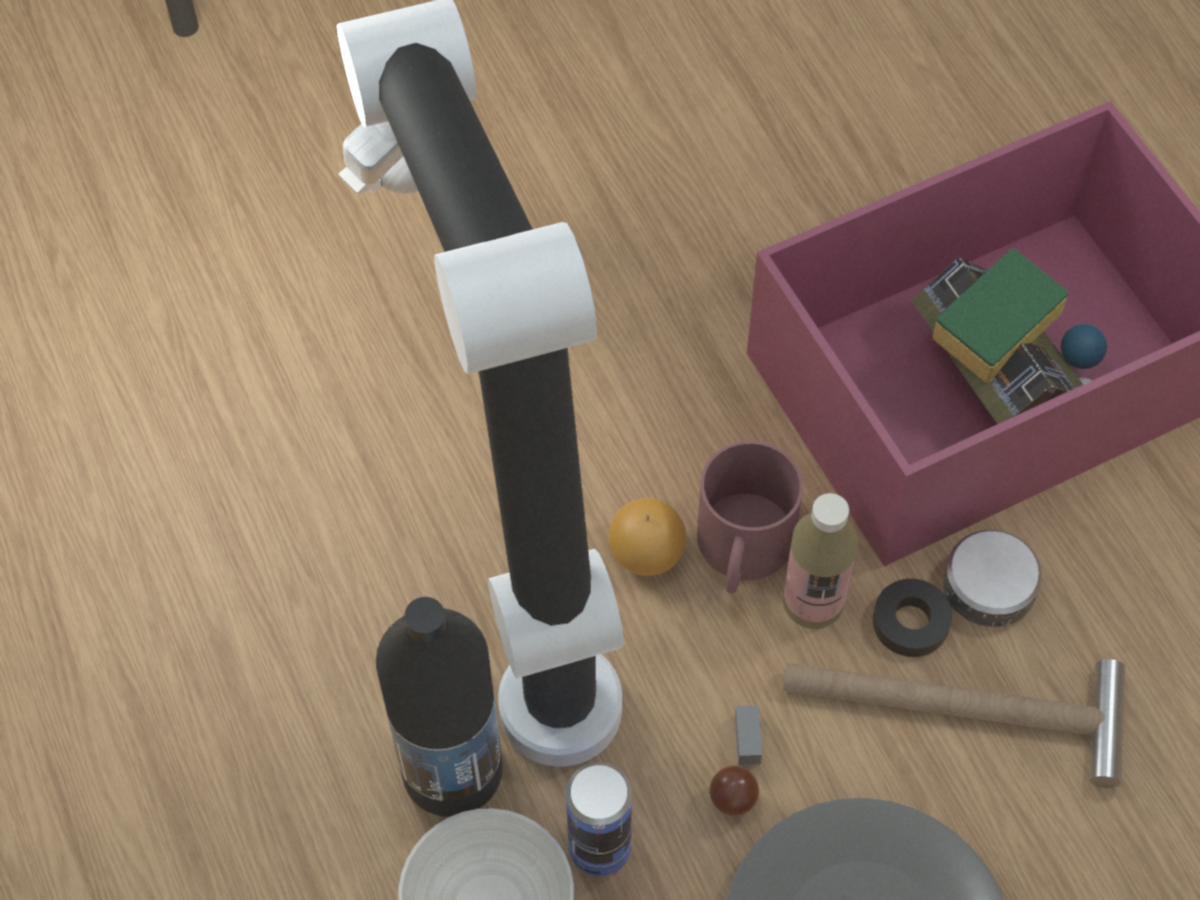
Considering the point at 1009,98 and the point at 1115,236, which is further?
the point at 1009,98

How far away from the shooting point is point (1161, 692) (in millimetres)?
1875

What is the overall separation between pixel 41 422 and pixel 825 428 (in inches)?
29.29

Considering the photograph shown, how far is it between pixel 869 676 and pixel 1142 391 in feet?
1.163

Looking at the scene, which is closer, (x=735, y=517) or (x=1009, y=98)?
(x=735, y=517)

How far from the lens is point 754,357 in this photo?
203.7 cm

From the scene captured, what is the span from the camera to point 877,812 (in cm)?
180.3

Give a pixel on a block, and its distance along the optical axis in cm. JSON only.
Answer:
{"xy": [748, 735], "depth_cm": 183.4}

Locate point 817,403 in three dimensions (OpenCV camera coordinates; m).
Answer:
(0.198, -0.042, 1.924)

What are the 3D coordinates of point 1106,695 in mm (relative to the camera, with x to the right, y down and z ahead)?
(441, 214, 1846)

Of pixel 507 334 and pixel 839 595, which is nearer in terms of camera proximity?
pixel 507 334

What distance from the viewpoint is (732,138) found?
2.186m

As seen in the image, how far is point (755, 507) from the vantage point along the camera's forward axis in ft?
6.448

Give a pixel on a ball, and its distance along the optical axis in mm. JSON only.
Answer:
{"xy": [1083, 346], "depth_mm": 1964}

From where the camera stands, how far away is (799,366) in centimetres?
192.8

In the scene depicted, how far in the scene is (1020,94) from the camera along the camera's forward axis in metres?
2.213

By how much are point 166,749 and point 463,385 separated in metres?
0.448

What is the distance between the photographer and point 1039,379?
6.237 feet

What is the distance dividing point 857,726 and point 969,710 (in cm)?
9.8
